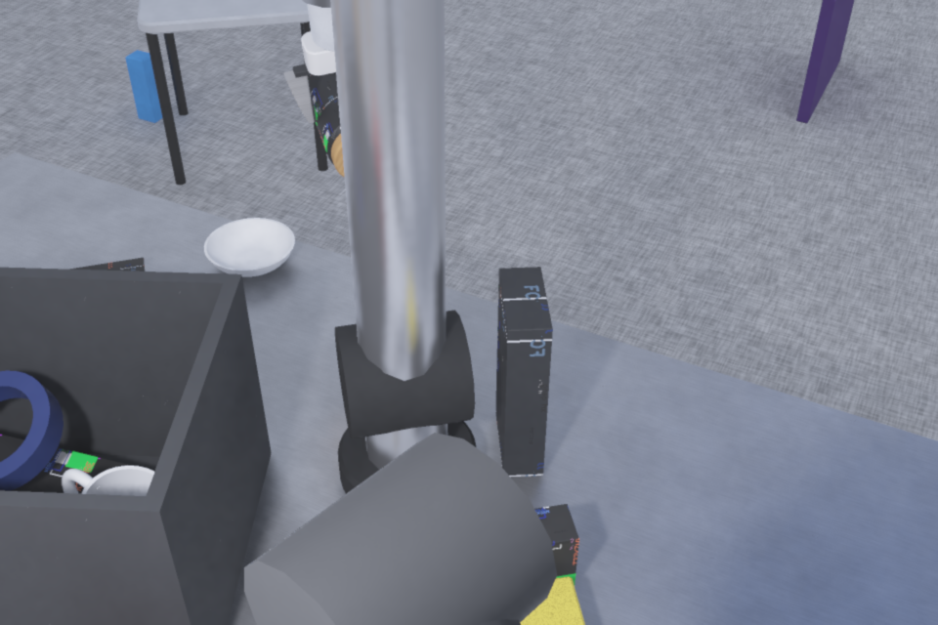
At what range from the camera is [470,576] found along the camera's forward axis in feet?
1.170

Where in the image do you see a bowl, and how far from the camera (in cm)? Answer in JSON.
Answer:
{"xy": [249, 246], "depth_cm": 131.8}

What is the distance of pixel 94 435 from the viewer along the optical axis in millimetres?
1036

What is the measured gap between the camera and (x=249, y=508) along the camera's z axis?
97.5 centimetres

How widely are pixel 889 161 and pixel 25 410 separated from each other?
257.0 centimetres

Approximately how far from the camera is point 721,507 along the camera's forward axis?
3.302ft

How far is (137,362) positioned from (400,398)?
249 mm

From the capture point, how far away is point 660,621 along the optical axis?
2.987ft

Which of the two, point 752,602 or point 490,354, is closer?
point 752,602

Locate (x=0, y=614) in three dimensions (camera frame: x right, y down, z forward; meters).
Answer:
(-0.348, 0.224, 0.803)

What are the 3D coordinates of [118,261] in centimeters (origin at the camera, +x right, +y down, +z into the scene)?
(-40.6, -5.9, 125.5)

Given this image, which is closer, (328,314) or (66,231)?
(328,314)

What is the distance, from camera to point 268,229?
1.321 meters

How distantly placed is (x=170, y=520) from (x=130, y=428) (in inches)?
12.17

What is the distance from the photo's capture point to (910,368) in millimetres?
2330

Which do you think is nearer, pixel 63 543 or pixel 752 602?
pixel 63 543

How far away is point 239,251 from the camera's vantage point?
1.310m

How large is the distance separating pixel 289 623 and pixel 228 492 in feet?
1.820
